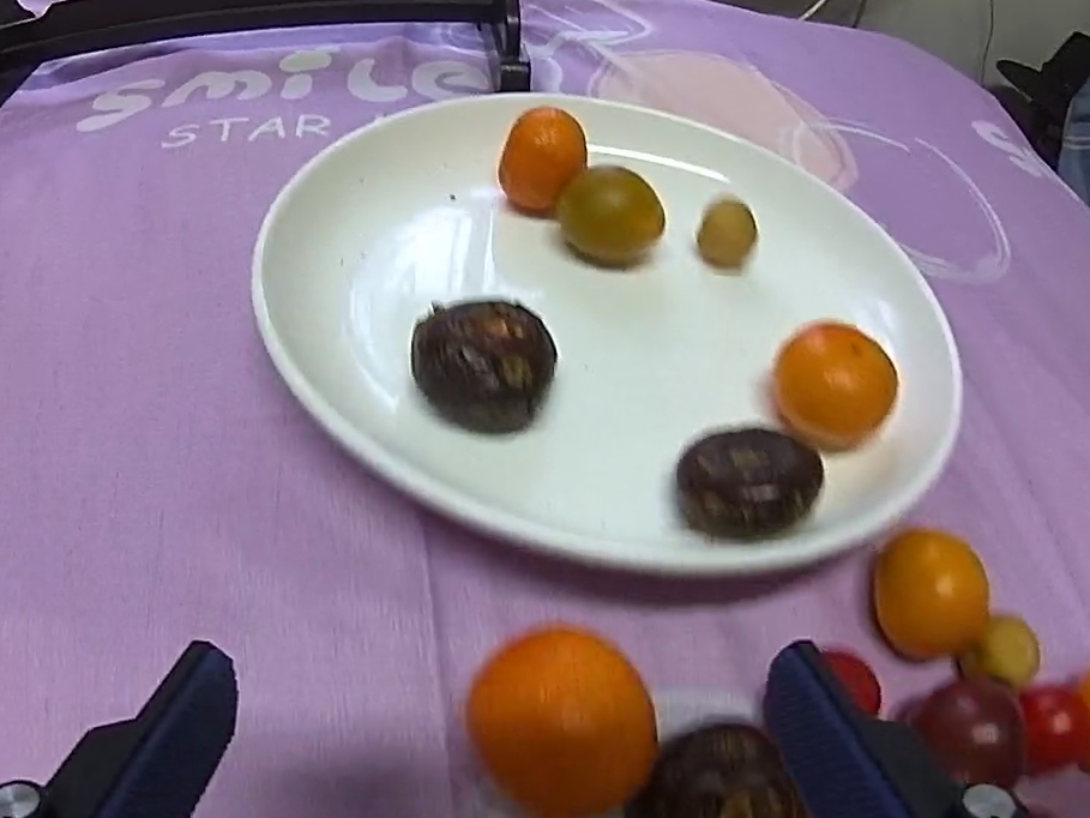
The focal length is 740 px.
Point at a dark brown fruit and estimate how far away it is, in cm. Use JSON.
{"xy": [481, 356], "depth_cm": 20.9}
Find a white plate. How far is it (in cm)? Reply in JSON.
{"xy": [401, 221], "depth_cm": 28.8}
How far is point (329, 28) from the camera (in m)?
0.41
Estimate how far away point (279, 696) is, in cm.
17.5
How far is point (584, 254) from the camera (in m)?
0.29
